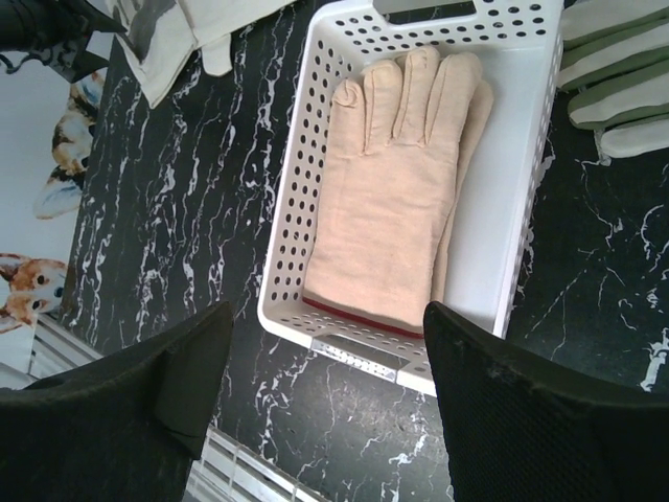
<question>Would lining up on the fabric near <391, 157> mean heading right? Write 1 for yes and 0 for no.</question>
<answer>1</answer>
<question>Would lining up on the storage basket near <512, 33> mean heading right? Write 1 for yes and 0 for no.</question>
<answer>1</answer>
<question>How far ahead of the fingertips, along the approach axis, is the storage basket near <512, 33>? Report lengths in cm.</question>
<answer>around 26.5 cm</answer>
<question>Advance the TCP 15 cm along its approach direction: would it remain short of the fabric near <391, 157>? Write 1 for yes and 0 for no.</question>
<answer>1</answer>
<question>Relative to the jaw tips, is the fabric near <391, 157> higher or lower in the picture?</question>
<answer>higher</answer>
